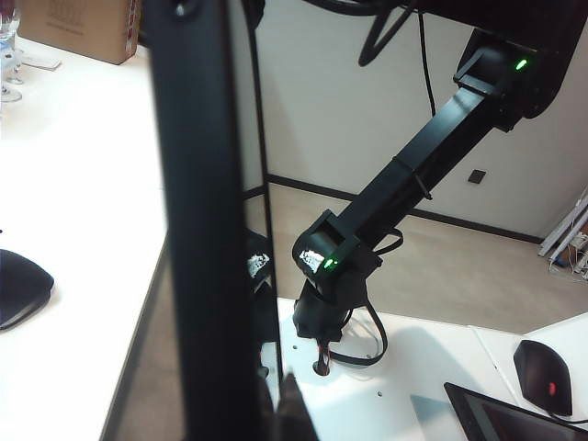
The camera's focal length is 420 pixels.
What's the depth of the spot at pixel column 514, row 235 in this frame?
Estimated at 9 ft.

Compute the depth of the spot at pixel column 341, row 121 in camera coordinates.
Roughly 7 ft.

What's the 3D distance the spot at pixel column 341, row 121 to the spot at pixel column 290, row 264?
Roughly 3 ft.

